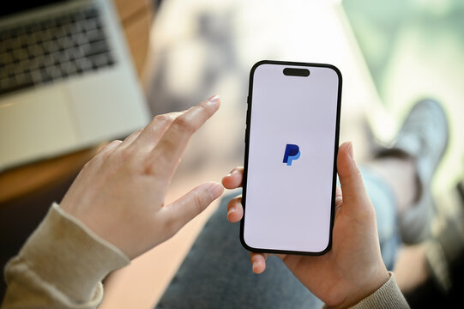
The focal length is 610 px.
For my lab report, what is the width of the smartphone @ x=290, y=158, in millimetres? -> Roughly 69 millimetres.
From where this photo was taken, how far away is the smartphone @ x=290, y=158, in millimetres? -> Roughly 472 millimetres.
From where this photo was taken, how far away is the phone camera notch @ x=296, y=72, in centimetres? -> Roughly 47.1 centimetres.
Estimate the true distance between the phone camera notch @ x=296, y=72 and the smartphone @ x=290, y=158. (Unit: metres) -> Roughly 0.066 metres.
